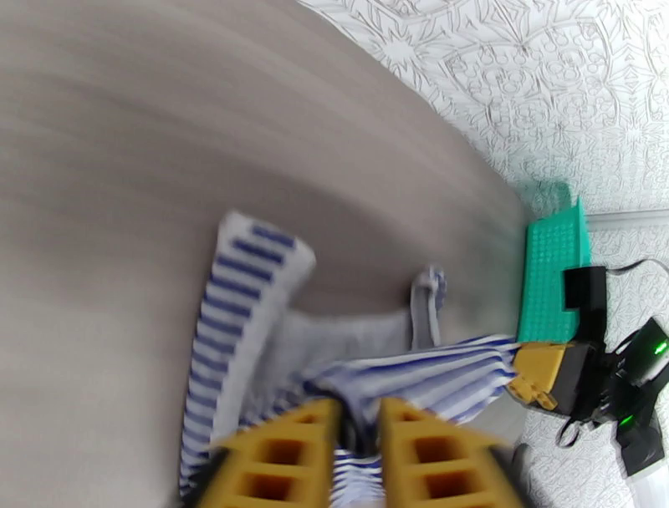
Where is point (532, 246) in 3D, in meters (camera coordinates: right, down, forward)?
(0.319, -0.007, 0.535)

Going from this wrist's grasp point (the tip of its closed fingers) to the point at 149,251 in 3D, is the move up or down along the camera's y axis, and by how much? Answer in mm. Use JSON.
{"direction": "up", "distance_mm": 47}

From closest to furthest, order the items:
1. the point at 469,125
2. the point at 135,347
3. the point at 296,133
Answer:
the point at 135,347 < the point at 296,133 < the point at 469,125

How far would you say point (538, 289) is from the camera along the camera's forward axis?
1.638 ft

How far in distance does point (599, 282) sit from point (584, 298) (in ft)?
0.075

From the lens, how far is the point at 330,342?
21.2cm

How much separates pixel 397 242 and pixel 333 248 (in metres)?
0.072

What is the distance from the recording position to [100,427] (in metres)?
0.106

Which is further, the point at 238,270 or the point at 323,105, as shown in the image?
the point at 323,105

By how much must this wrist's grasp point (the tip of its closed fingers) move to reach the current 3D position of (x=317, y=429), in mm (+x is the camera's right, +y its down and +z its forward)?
(-8, -8, -20)

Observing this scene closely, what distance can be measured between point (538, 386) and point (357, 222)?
183 mm

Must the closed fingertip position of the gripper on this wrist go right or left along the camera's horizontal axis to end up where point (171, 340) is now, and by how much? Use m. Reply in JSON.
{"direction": "left", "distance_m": 0.080}

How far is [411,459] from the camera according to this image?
6.1 centimetres

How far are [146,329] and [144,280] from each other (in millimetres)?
21

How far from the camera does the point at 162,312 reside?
137 mm

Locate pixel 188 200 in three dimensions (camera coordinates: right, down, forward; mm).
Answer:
(-72, -23, 150)

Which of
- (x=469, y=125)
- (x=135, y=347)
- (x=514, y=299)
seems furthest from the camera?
(x=514, y=299)

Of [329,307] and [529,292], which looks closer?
[329,307]

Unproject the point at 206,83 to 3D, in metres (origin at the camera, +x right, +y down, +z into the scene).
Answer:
(-0.071, -0.085, 0.155)

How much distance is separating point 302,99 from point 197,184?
0.092m

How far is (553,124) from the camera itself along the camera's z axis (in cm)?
32.3

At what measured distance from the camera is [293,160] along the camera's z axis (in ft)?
0.648

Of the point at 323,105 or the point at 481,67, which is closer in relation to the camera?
the point at 323,105

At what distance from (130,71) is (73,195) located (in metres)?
0.064

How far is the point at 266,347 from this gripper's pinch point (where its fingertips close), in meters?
0.095

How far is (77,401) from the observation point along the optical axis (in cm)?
10.0

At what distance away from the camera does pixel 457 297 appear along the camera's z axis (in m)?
0.352
